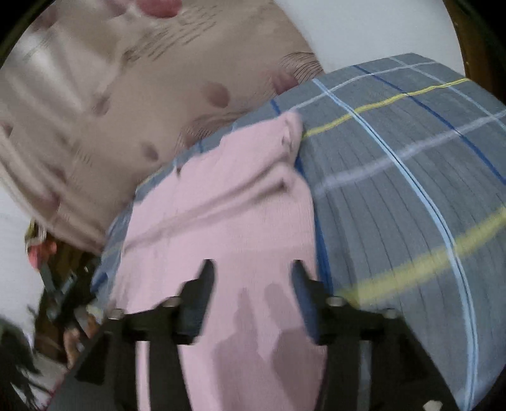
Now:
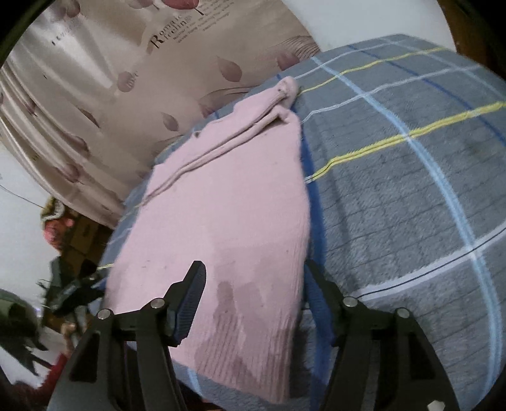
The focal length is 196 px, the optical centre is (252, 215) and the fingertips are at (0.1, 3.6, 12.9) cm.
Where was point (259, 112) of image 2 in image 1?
[255, 168]
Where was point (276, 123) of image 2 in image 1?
[280, 194]
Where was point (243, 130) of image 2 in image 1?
[234, 192]
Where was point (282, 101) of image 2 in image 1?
[286, 157]
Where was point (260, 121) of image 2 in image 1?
[257, 184]
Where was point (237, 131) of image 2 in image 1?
[226, 190]
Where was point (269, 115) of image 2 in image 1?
[269, 177]
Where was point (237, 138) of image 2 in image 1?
[226, 205]
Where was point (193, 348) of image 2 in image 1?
out of view
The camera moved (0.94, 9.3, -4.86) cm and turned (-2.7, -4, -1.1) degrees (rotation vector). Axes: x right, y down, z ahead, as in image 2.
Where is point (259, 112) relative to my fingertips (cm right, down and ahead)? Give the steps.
Match in image 1: (255, 168)
Lens distortion: too large to triangulate
Estimated depth ≈ 27.5 cm
Right of the camera ≈ 1.0 cm
Down from the camera ≈ -15.9 cm
Offset = (right, down, depth) - fingertips = (1.0, -15.9, 27.5) - (0.1, 3.6, 12.9) = (0.9, -19.5, 14.6) cm
Would closing now pinch that exact spot? no
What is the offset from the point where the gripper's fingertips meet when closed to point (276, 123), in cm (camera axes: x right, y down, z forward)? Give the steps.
Match in image 1: (280, 194)
Lens distortion: too large to triangulate
Estimated depth ≈ 25.4 cm
Right of the camera ≈ 3.4 cm
Down from the camera ≈ -12.9 cm
Offset = (right, down, depth) - fingertips = (3.4, -12.9, 25.4) - (0.1, 3.6, 12.9) = (3.3, -16.5, 12.5) cm
Would closing now pinch that exact spot? no
